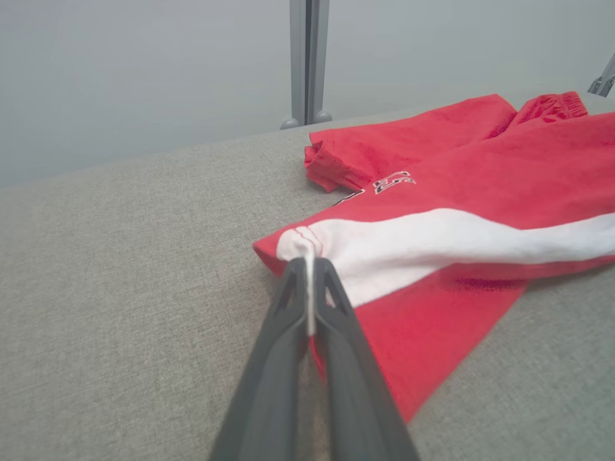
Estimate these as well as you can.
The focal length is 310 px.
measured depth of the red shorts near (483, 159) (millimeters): 194
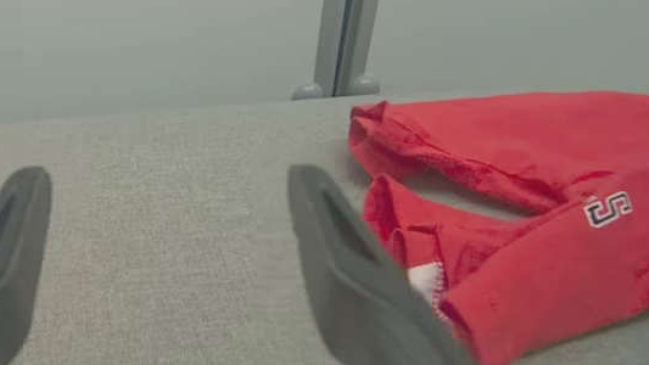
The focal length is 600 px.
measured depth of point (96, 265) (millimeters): 244
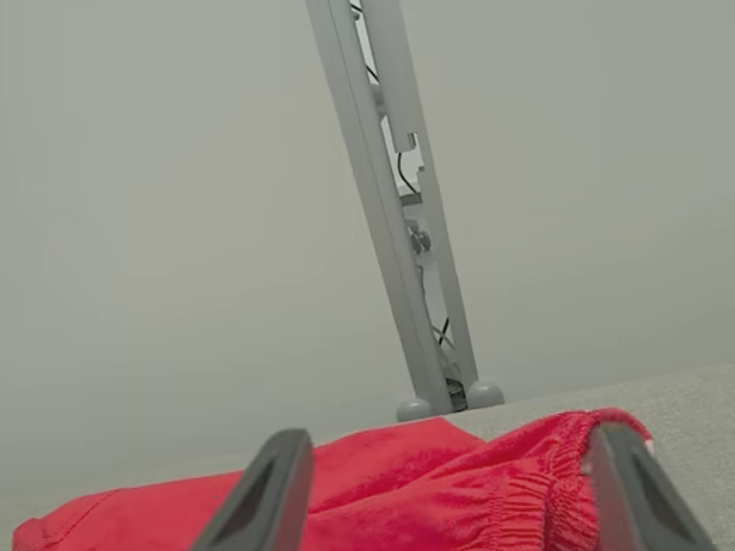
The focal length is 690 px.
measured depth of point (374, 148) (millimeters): 649
